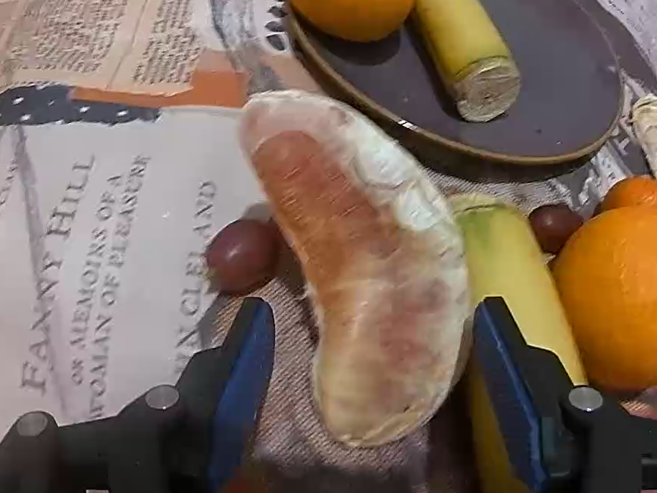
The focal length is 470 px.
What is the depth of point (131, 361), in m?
0.116
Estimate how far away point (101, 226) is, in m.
0.133
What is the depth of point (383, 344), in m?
0.105
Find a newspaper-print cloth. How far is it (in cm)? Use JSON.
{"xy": [27, 178], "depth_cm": 13.2}
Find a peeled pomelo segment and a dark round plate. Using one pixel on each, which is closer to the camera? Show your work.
Peeled pomelo segment: at (373, 233), depth ≈ 11.3 cm
Dark round plate: at (562, 117), depth ≈ 22.4 cm
Depths: 11.3 < 22.4
Closer: peeled pomelo segment
